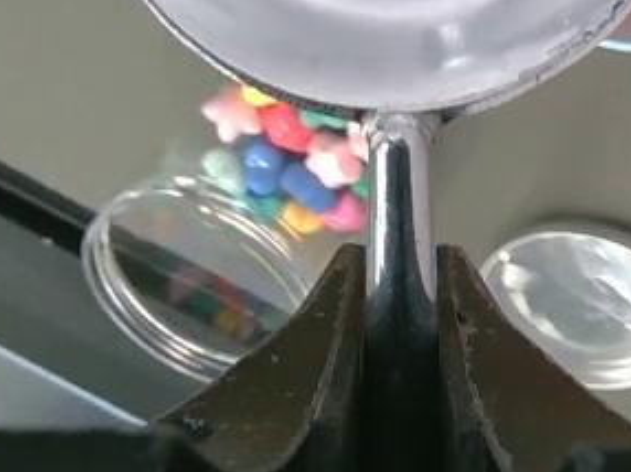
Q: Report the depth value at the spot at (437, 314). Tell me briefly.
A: Estimated at 113 mm.
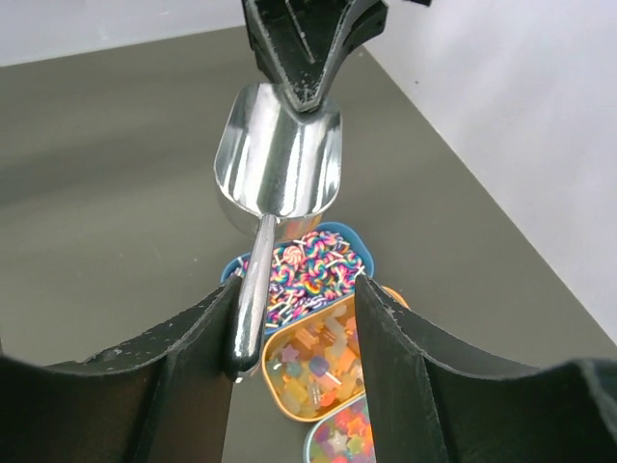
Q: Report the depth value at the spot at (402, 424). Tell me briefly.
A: Estimated at 73 mm.
